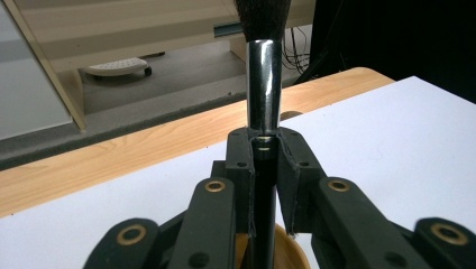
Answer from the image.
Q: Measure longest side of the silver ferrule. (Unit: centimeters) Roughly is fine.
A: 3
